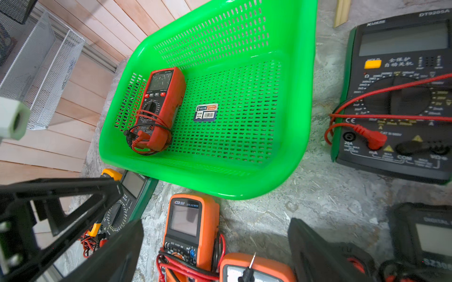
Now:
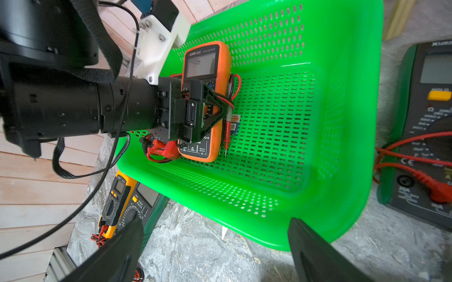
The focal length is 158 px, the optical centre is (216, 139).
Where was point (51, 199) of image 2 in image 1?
hidden
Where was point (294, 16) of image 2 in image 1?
[256, 9]
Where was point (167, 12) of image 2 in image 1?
moved
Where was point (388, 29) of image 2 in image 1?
[336, 17]
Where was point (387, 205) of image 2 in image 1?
[337, 160]
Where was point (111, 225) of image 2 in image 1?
[96, 223]
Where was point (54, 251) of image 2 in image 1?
hidden
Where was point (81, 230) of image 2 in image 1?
hidden
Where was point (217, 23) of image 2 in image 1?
[191, 19]
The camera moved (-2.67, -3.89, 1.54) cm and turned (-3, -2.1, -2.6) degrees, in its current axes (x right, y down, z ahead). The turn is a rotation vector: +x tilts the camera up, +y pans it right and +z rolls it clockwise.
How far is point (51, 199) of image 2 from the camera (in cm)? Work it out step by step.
Same point in image 1: hidden, so can't triangulate
Estimated depth ≈ 54.5 cm
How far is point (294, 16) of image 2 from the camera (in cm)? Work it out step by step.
Same point in image 1: (256, 9)
Lens distortion: small, but non-square pixels can throw off triangulation
Estimated depth ≈ 20.5 cm
